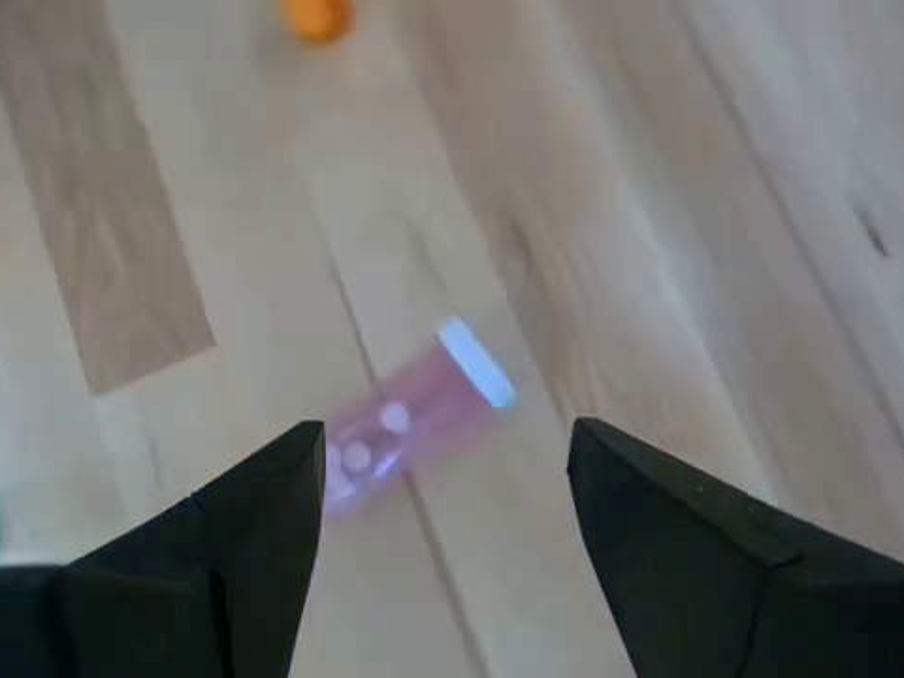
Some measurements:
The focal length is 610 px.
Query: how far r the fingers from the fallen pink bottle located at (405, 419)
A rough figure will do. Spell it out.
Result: Seven centimetres.
